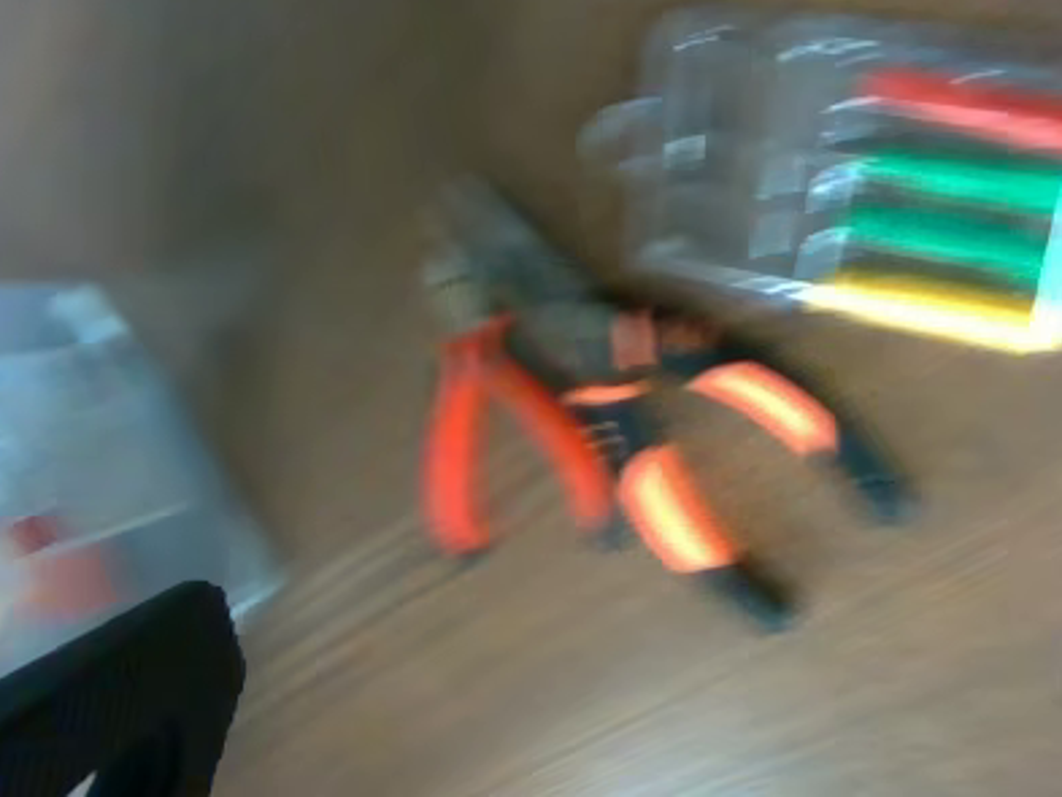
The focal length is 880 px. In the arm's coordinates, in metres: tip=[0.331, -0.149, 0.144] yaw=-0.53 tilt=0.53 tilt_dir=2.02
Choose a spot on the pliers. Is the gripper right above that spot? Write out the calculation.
Pliers: pixel (587, 347)
Spot straight below the gripper: (911, 366)
Gap right in the picture ≈ -0.090 m
Gap up in the picture ≈ -0.001 m
Picture right, in the arm's axes = (cos(yaw), sin(yaw)) = (cos(-0.53), sin(-0.53)) = (0.863, -0.506)
Picture up, in the arm's axes = (-sin(yaw), cos(yaw)) = (0.506, 0.863)
Move = gap right × picture right + gap up × picture up = -0.090 × (0.863, -0.506) + (-0.001) × (0.506, 0.863) = (-0.078, 0.045) m
Target = tip + move = (0.331, -0.149) + (-0.078, 0.045) = (0.253, -0.104) m
Distance to move = √((-0.078)² + 0.045²) = 0.090 m
Lined up (within 0.02 m)? 0.090 ≥ 0.02, so no
